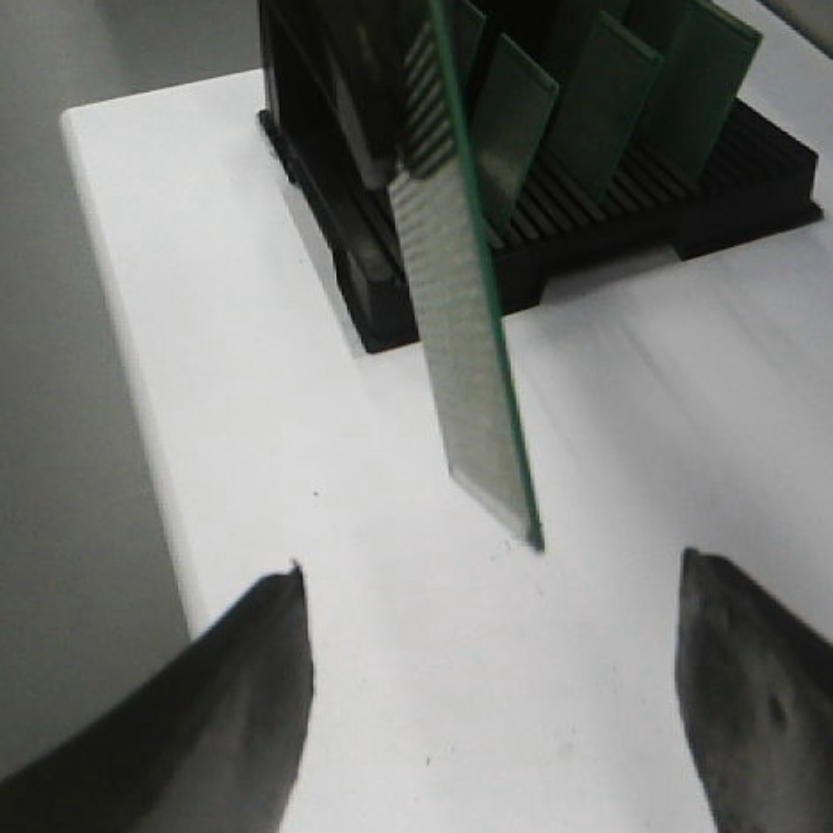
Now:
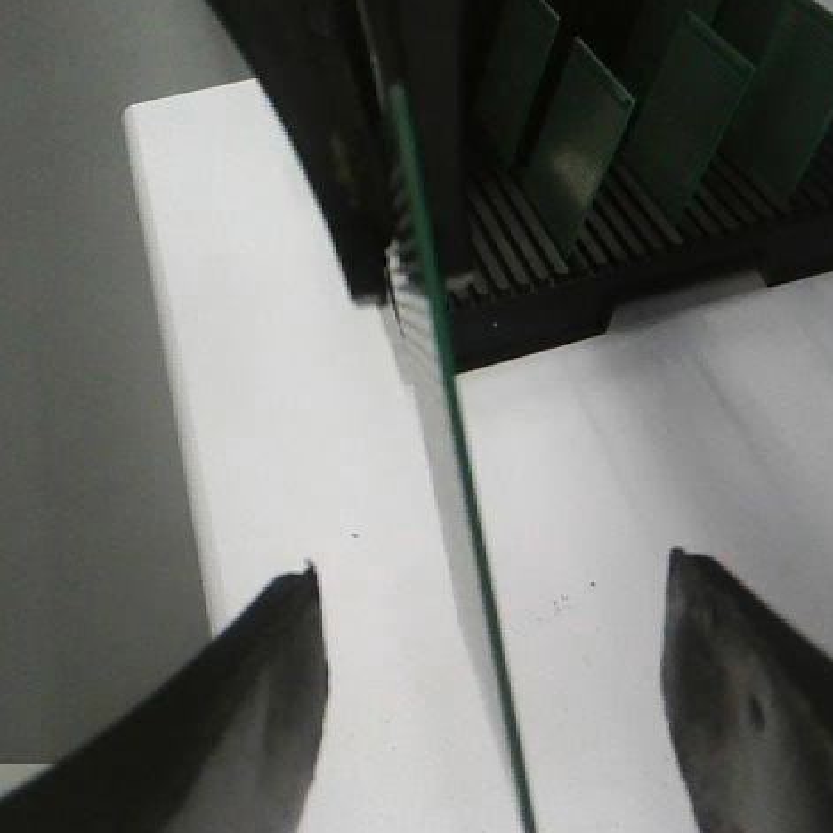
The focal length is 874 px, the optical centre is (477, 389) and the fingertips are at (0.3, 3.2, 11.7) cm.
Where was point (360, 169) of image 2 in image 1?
[380, 52]
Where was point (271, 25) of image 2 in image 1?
out of view
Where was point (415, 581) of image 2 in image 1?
[377, 532]
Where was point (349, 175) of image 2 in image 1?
[372, 56]
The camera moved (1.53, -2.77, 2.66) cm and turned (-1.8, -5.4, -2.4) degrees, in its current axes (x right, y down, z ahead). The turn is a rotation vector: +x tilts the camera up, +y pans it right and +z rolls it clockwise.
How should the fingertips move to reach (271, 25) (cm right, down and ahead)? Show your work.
Match in image 1: out of view, so can't triangulate
Depth ≈ 10.8 cm
Right of the camera = (x − centre x) × depth / focal length = (271 − 477) × 10.8 / 874 = -2.5 cm
Down from the camera = (y − centre y) × depth / focal length = (25 − 389) × 10.8 / 874 = -4.5 cm
Offset = (right, down, depth) − fingertips = (-2.5, -4.5, 10.8) − (0.3, 3.2, 11.7) = (-2.8, -7.7, -0.9) cm
Would the fingertips close on that exact spot? no
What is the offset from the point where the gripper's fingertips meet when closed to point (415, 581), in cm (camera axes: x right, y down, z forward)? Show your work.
Match in image 1: (377, 532)
Lens distortion: small
Without the rotation = (377, 532) rotated by (1.8, 5.4, 2.4) degrees = (455, 501)
Disparity in y = 501 − 581 = -80 px
Pixels from centre = 501 − 389 = 112 px
Depth = (focal length × move down − pixels from centre × move ahead) / disparity = (874 × (-2.77) − 112 × 2.66) / (-80) = (-2420.98 − 297.92) / (-80) = -2718.9 / (-80) = 34.0 cm
Right of the camera = (x − centre x) × depth / focal length = (415 − 477) × 34.0 / 874 = -2.4 cm
Down from the camera = (y − centre y) × depth / focal length = (581 − 389) × 34.0 / 874 = 7.5 cm
Offset = (right, down, depth) − fingertips = (-2.4, 7.5, 34.0) − (0.3, 3.2, 11.7) = (-2.7, 4.3, 22.3) cm
Would the fingertips close on that exact spot? no
